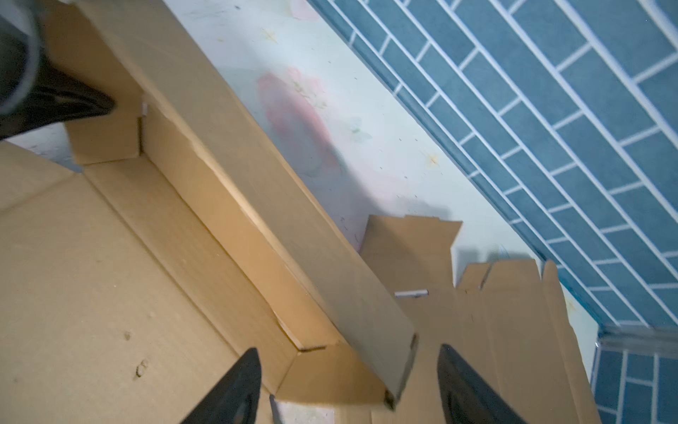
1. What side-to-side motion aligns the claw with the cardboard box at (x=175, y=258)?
6.8 inches to the left.
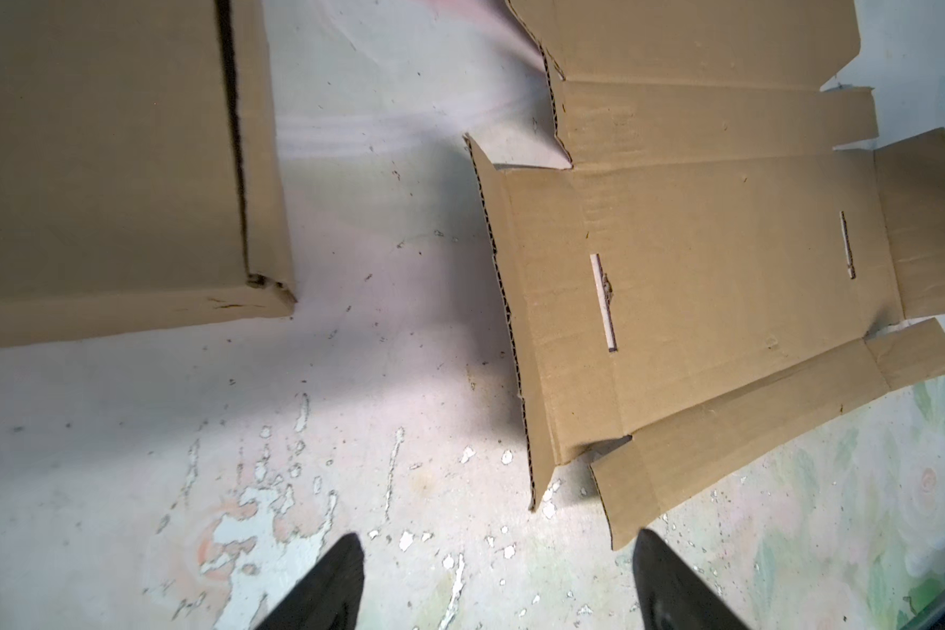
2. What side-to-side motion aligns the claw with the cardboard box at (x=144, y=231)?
4.1 inches to the left.
